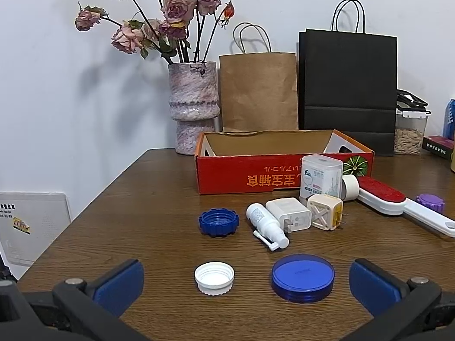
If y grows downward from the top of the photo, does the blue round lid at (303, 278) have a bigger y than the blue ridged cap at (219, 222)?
Yes.
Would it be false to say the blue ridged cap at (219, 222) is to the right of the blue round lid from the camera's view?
Yes.
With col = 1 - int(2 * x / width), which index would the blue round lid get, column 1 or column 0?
Column 0.
